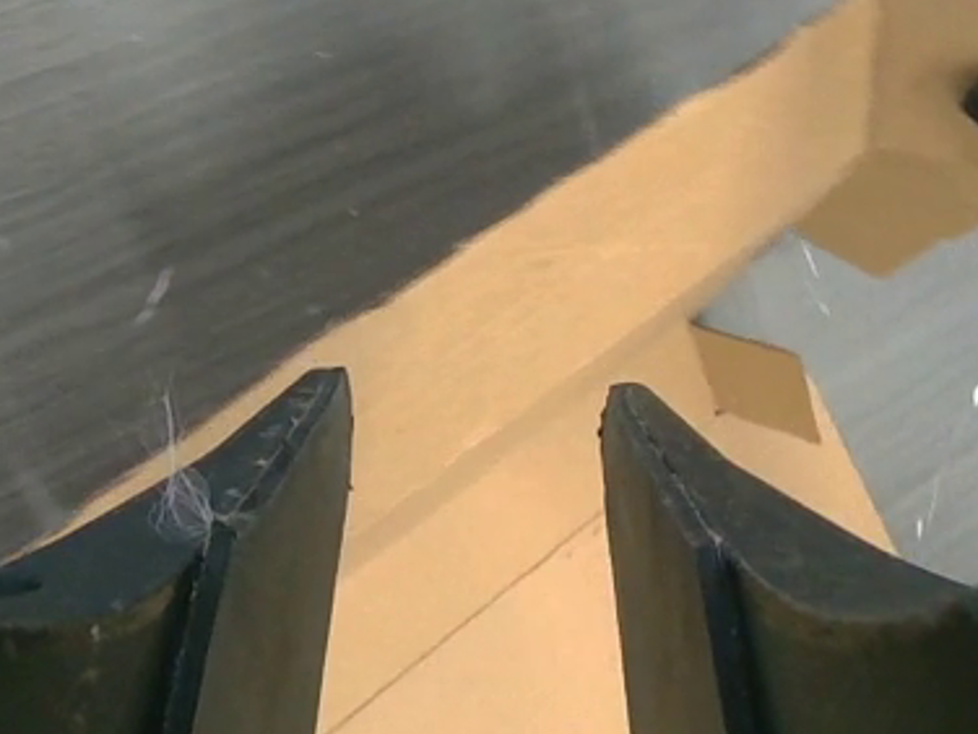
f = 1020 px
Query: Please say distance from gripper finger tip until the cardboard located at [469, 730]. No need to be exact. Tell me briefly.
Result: Close to 0.36 meters.
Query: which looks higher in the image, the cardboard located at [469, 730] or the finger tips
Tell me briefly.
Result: The finger tips are higher in the image.
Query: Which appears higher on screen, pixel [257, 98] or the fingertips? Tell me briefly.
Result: In the image, pixel [257, 98] appears higher than the fingertips.
